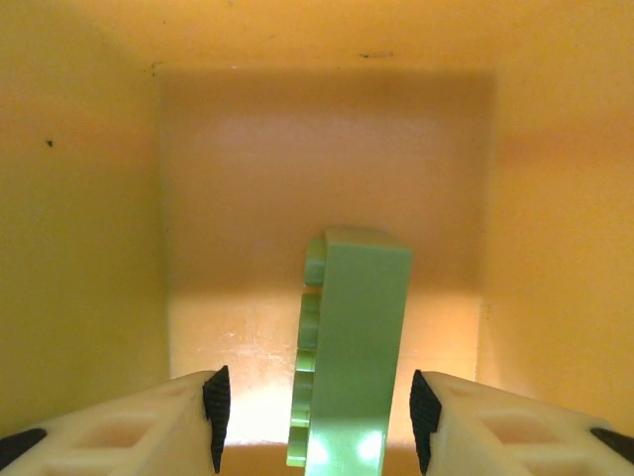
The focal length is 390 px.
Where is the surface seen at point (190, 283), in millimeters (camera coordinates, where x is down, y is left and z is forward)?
(12, 37, 115)

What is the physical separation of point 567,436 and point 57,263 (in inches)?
3.92

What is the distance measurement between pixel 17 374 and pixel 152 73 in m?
0.077

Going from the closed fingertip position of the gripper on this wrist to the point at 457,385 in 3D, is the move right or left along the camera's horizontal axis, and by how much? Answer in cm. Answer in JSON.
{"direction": "right", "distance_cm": 2.8}

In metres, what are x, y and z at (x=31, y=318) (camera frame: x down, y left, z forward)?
(0.015, 0.054, 0.073)

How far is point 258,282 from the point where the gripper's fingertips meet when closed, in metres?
0.036

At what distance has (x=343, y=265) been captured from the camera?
3.09 inches

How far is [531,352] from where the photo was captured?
9.3cm

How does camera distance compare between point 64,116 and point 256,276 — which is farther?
point 256,276

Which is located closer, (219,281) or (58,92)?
(58,92)

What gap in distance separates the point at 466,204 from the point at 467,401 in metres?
0.058

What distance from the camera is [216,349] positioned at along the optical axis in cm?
12.1

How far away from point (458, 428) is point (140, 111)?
100 mm

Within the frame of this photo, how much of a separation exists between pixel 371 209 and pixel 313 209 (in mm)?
17

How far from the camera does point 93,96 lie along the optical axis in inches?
3.55

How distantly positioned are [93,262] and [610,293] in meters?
0.110

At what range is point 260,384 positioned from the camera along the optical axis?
0.123 metres

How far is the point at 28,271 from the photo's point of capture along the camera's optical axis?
72 millimetres

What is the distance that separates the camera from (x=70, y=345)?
0.084 meters

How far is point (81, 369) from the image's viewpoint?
8.7 centimetres

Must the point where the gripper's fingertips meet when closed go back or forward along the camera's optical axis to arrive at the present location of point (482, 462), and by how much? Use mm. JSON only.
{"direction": "back", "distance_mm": 37}

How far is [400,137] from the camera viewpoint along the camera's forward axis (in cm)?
10.8

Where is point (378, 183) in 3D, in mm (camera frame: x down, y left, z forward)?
(-16, -17, 111)

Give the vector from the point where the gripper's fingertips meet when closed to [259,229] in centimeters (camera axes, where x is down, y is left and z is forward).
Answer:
(-3.9, 1.7, 1.9)

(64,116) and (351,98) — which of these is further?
(351,98)
